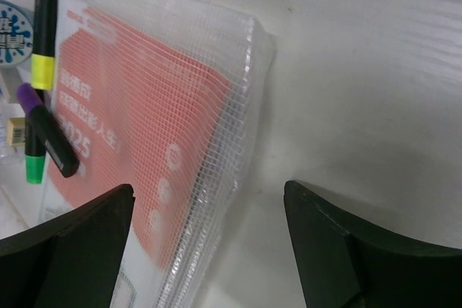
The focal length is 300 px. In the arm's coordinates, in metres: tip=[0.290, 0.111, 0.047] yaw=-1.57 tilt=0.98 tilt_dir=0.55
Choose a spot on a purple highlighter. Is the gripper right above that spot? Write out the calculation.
Purple highlighter: at (46, 126)
Spot straight below the gripper: (239, 180)
Offset right in the image ~ -0.213 m
Offset up in the image ~ 0.032 m
Image right, in the arm's axes = (cos(yaw), sin(yaw)) = (cos(-1.57), sin(-1.57)) = (0.001, -1.000)
Image up, in the arm's axes = (-sin(yaw), cos(yaw)) = (1.000, 0.001)
Move = offset right * image right + offset up * image up = -0.213 * (0.001, -1.000) + 0.032 * (1.000, 0.001) = (0.032, 0.213) m
Target = tip + move = (0.290, 0.111) + (0.032, 0.213) = (0.322, 0.324) m
Length of the move = sqrt(0.032**2 + 0.213**2) = 0.215 m
Lined up (within 0.02 m)? 0.215 >= 0.02, so no
